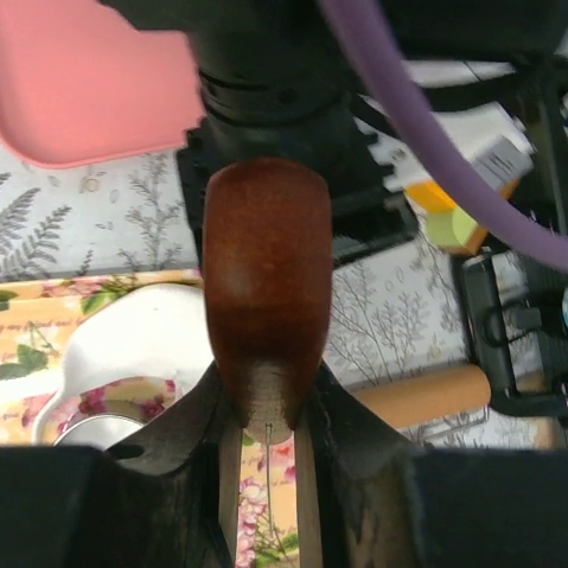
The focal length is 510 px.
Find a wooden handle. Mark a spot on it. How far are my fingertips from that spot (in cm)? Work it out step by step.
Where the fingertips would meet: pixel (268, 353), depth ~ 14.9 cm
Wooden handle: pixel (268, 224), depth ~ 6.3 cm
Ahead = object depth - fingertip depth = 6.3 - 14.9 = -8.6 cm
Right of the fingertips ~ 0.0 cm
Down from the fingertips ~ -2.6 cm
Total distance = sqrt(ahead**2 + right**2 + down**2) = sqrt((-8.6)**2 + 0.0**2 + (-2.6)**2) = 9.0 cm
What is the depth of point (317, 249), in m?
0.07
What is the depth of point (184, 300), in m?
0.31
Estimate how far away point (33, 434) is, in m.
0.30
